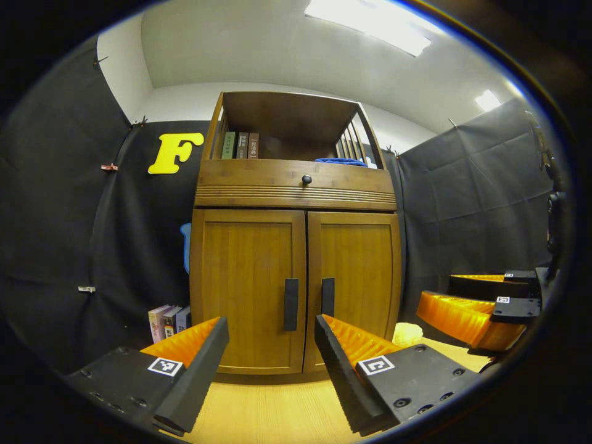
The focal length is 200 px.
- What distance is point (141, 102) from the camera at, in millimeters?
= 1247
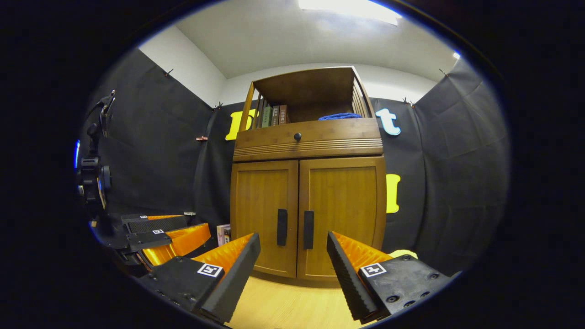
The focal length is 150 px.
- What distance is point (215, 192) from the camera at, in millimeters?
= 961
